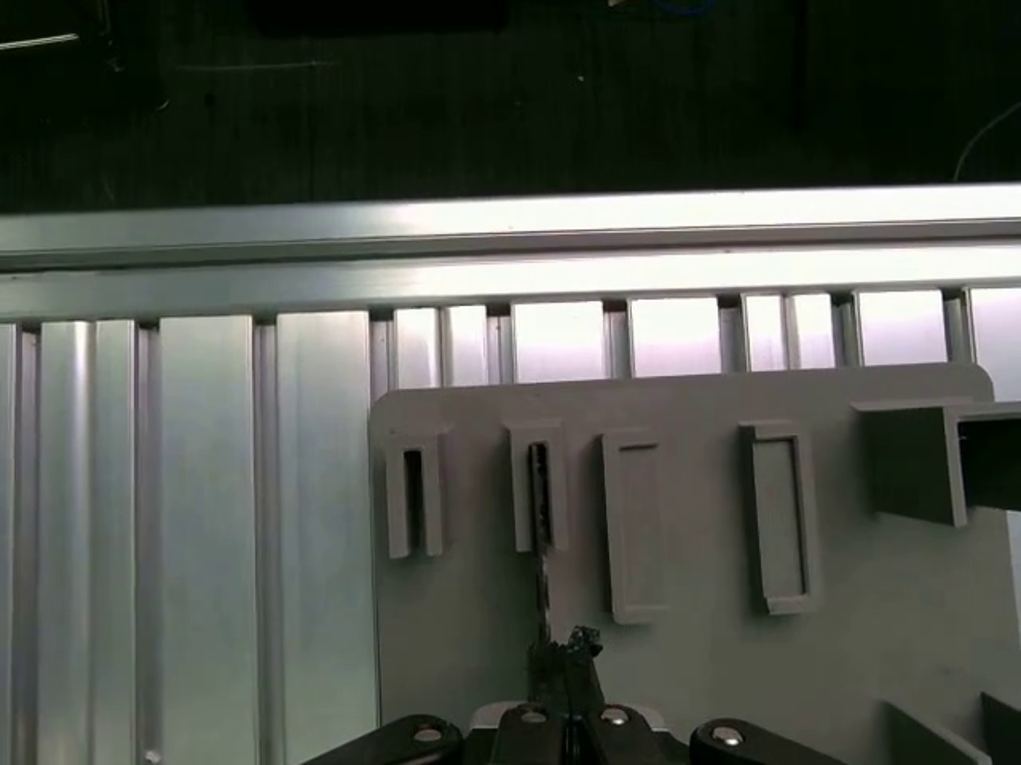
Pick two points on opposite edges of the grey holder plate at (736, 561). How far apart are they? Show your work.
Real size ~ 20.8 cm
Opposite edges: (377, 572), (1009, 562)
Apparent size = sqrt((1009 - 377)**2 + (572 - 562)**2) = 632 px
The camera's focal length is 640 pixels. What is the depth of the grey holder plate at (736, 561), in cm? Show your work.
Distance from the camera = focal length * real size / apparent size = 640 * 20.8 / 632 = 21.1 cm
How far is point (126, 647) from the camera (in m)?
0.20
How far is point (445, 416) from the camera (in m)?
0.20
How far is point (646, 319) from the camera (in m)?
0.21
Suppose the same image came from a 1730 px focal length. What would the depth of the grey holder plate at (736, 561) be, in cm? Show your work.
Distance from the camera = focal length * real size / apparent size = 1730 * 20.8 / 632 = 56.9 cm
